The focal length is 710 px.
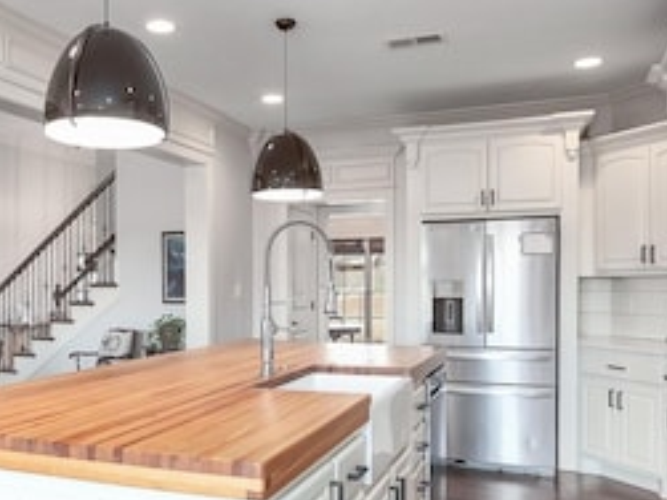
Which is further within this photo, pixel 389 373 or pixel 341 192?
pixel 341 192

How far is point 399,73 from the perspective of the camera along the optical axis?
513cm

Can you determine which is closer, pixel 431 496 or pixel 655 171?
pixel 431 496

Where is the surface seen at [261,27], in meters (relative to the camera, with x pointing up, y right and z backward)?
(1.26, -0.44, -4.13)

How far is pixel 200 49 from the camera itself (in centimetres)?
446

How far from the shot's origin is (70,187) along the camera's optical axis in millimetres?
9844

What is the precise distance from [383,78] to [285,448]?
4.12 metres

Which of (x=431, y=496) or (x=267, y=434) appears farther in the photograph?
(x=431, y=496)

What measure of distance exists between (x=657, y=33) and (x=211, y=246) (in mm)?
3456

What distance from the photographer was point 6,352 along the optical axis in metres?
7.36

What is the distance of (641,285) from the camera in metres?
5.41

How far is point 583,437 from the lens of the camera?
17.8 feet

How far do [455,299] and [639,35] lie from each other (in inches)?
81.7

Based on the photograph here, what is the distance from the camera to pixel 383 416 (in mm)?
2452

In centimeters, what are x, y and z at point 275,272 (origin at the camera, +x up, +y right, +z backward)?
(-24, -61, -696)

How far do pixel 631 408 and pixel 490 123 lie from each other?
2.22m

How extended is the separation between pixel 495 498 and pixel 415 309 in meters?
1.58

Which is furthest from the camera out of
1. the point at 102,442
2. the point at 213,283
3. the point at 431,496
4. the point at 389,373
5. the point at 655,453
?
the point at 213,283

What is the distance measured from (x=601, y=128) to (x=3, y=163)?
6.96 metres

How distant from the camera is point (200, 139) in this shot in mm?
5748

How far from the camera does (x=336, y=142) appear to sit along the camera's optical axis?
21.3 feet

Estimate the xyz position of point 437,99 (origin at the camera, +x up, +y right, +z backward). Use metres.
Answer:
(1.19, 0.79, -5.96)

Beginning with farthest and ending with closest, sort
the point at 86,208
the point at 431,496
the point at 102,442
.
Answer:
the point at 86,208
the point at 431,496
the point at 102,442
